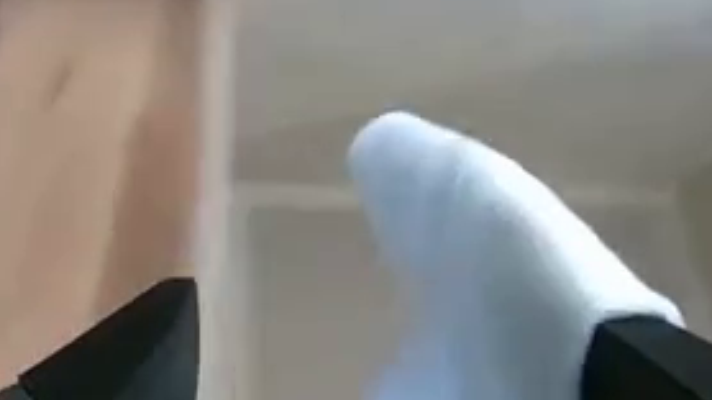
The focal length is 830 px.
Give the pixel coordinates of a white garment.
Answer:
[482,311]

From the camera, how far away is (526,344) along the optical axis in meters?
0.103

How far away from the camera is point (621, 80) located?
0.413 m

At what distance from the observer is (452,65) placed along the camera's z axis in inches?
15.32

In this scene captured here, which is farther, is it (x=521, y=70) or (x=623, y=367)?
(x=521, y=70)

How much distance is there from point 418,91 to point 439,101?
0.045ft

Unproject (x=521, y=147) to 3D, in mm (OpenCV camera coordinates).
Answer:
(88, -29, 456)

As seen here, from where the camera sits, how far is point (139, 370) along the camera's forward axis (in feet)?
0.253

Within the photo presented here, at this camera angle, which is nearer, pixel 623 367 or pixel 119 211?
pixel 623 367

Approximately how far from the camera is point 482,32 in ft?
1.222

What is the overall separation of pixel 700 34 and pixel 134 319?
36.1 centimetres

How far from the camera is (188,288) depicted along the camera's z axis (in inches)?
4.00

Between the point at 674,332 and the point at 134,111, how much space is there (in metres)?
0.440

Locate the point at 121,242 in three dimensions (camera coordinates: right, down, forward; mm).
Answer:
(-131, 23, 453)

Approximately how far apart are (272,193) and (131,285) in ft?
0.306

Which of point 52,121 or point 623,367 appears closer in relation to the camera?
point 623,367

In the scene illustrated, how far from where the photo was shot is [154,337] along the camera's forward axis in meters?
0.084

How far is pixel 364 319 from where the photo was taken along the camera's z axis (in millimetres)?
447
